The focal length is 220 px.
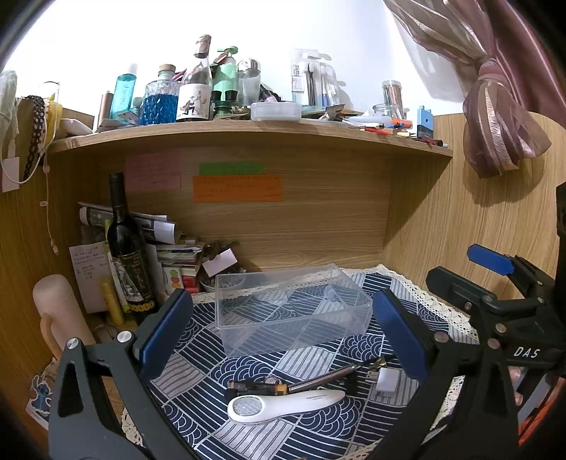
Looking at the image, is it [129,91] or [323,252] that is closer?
[129,91]

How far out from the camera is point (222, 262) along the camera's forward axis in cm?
44.5

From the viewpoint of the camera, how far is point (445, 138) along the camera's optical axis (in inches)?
13.53

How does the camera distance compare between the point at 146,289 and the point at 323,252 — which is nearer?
the point at 146,289

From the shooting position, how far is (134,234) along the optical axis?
29.9 centimetres

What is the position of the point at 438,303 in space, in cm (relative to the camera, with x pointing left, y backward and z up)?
(-35.6, -38.1, -17.1)

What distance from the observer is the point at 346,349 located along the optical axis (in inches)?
12.35

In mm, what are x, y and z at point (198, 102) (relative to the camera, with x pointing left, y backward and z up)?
(119, -254, 180)

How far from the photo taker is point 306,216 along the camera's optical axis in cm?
53.7

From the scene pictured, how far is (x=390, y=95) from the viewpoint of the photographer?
425 millimetres

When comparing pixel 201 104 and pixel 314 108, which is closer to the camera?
pixel 201 104

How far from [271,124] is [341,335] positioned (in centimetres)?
35.0

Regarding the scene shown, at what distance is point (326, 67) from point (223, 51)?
0.239m

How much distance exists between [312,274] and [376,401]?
12.11 inches

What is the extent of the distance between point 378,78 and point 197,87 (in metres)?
0.528

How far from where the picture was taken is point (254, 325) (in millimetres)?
277

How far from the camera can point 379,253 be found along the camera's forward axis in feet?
2.035

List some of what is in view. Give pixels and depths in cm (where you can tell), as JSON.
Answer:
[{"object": "shelf", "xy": [248, 136]}, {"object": "metal rod", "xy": [325, 380], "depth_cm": 24.5}, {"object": "clear box", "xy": [290, 311]}, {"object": "white plug", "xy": [384, 382], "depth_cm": 23.6}, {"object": "wine bottle", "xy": [127, 248], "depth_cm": 28.4}, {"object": "patterned cloth", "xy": [198, 368], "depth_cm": 26.1}]
